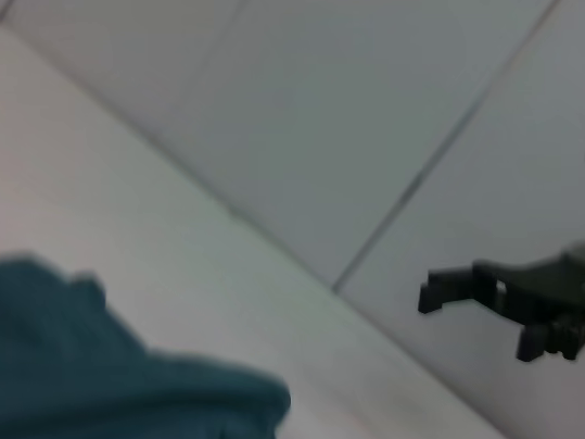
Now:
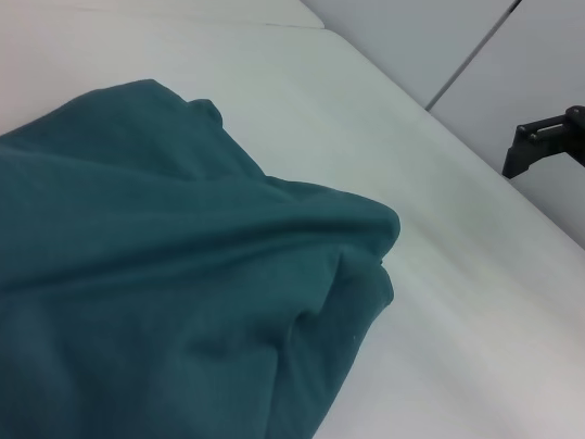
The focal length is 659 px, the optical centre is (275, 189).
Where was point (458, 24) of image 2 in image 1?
[355, 209]
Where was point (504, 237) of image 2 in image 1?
[416, 418]
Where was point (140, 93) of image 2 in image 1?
[15, 268]
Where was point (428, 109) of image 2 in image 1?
[335, 290]
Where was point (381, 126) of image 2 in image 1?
[286, 306]
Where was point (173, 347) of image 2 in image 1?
out of view
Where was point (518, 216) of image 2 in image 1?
[429, 397]
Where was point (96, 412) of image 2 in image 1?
out of view
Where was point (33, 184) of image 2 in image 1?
out of view
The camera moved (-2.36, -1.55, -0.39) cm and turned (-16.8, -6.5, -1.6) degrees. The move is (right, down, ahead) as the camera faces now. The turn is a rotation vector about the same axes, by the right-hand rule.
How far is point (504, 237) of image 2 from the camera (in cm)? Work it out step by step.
Match in image 1: (416, 418)
Lens distortion: small
Without the rotation = (416, 418) rotated by (16.8, 6.5, 1.6) degrees = (483, 224)
Disparity in x = 483 - 504 = -21 px
Pixels from centre = 483 - 275 = 208 px
Depth = (focal length · move right - pixels from centre · move ahead) / disparity = (659 · (-2.36) - 208 · (-0.39)) / (-21) = (-1555.24 - (-81.12)) / (-21) = -1474.12 / (-21) = 70.2 cm
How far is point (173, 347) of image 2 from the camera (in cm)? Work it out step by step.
Match in image 1: out of view, so can't triangulate
Depth by eye ≈ 25.7 cm
